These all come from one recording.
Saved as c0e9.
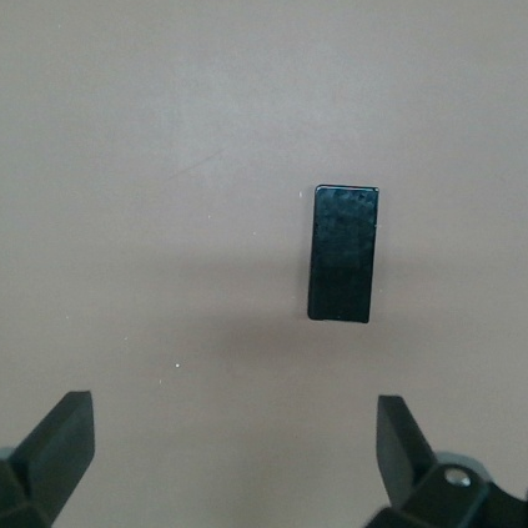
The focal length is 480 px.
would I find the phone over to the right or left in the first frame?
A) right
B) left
A

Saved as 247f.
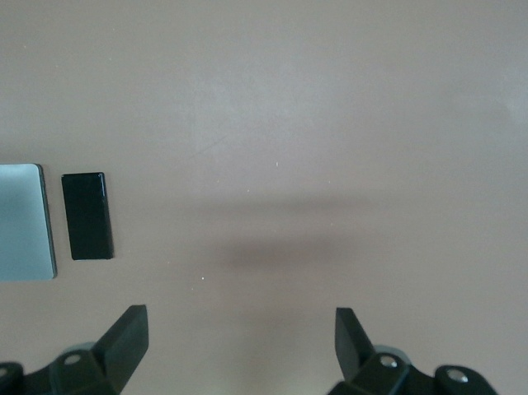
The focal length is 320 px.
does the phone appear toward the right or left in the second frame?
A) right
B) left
B

